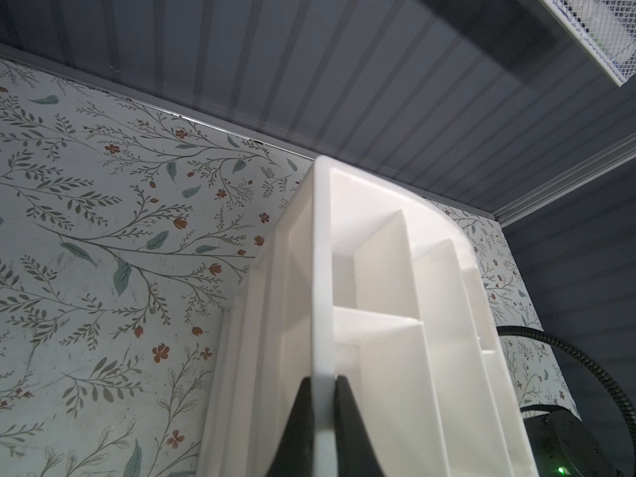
nearest to cam (the spot at (120, 52)|the spot at (147, 275)):
the spot at (147, 275)
nearest to cam (the spot at (106, 193)|the spot at (304, 32)):
the spot at (106, 193)
the spot at (280, 18) z-depth:
37cm
the spot at (120, 52) ↔ the spot at (147, 275) distance:
32cm
